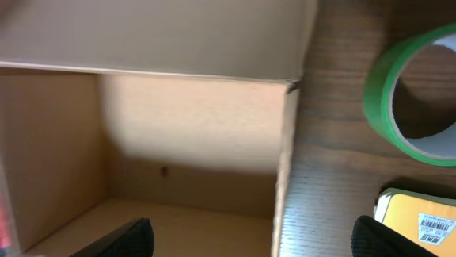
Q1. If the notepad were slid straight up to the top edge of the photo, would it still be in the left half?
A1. no

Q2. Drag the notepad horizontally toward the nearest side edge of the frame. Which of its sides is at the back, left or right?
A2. left

